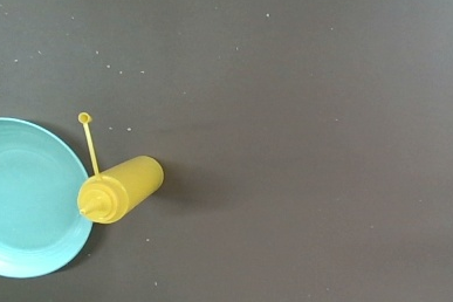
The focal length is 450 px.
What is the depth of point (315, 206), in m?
0.576
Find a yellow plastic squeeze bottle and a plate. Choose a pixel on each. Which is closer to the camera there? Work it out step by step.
Yellow plastic squeeze bottle: at (110, 193), depth ≈ 41.8 cm
Plate: at (6, 179), depth ≈ 55.6 cm
Comparison: 41.8 < 55.6
Closer: yellow plastic squeeze bottle
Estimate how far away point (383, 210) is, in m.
0.579
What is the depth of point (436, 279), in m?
0.600
